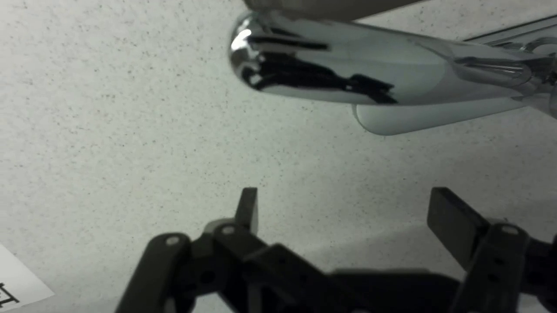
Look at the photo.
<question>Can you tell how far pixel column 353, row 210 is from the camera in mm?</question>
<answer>316mm</answer>
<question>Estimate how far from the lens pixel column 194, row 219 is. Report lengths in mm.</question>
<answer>311mm</answer>
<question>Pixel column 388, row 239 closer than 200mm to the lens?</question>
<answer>no</answer>
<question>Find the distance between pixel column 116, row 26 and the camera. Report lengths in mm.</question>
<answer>222mm</answer>
